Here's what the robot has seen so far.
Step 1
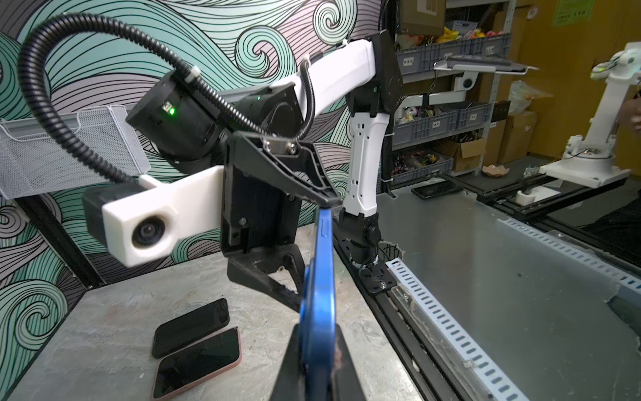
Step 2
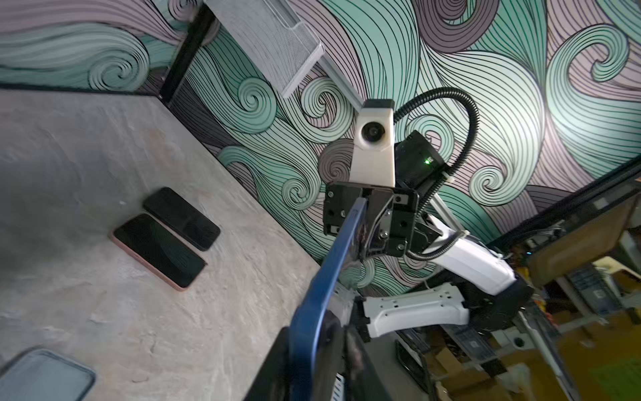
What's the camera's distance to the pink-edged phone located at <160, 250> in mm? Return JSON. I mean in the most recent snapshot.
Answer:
{"value_mm": 399}
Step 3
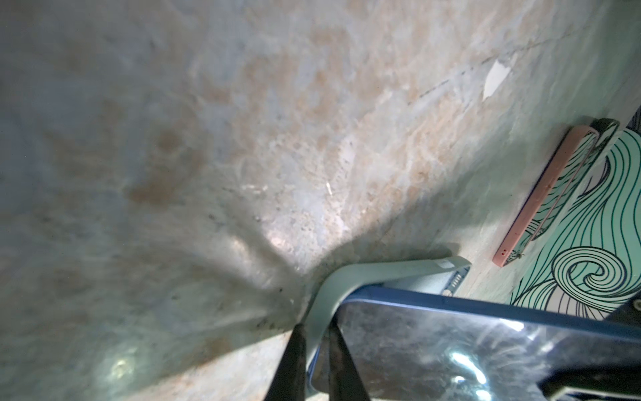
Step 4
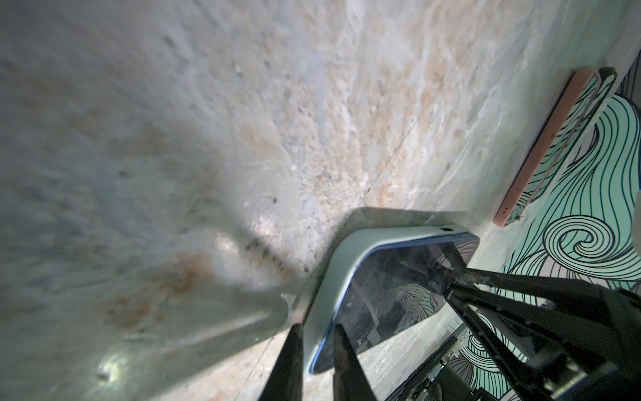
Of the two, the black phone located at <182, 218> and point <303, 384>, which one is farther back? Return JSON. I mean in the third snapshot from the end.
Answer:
{"value": "black phone located at <182, 218>"}
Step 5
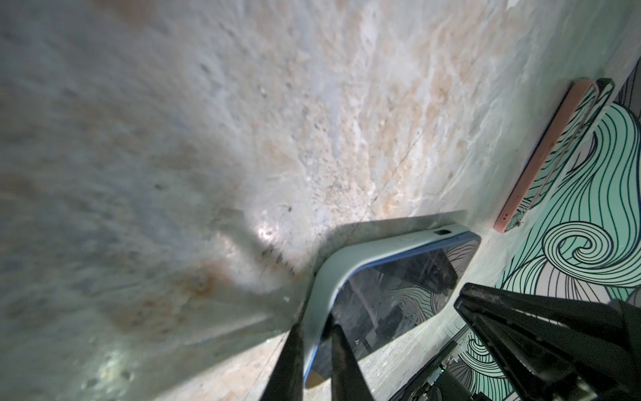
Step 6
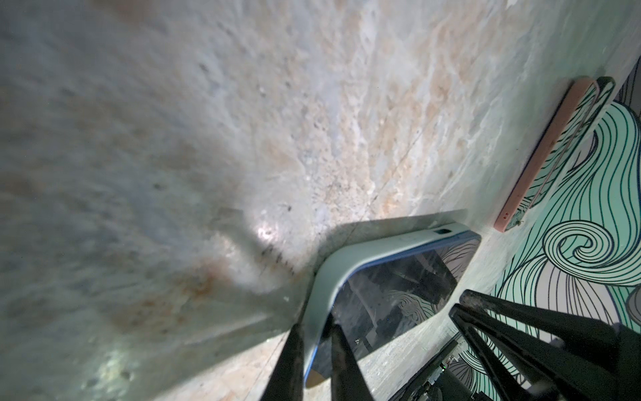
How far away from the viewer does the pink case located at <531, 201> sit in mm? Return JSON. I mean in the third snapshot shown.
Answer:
{"value_mm": 230}
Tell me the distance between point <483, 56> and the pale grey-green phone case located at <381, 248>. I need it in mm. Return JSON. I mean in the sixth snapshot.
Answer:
{"value_mm": 92}
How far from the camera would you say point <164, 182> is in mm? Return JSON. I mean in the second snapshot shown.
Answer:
{"value_mm": 502}
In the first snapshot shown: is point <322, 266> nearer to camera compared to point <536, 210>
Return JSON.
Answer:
{"value": true}
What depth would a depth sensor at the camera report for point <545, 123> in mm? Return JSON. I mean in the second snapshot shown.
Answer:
{"value_mm": 557}
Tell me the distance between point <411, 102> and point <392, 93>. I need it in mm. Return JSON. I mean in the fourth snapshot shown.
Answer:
{"value_mm": 12}
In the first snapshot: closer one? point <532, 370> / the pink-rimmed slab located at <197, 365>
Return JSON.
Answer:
{"value": "pink-rimmed slab located at <197, 365>"}
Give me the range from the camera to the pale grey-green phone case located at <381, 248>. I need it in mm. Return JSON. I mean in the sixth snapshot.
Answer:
{"value_mm": 99}
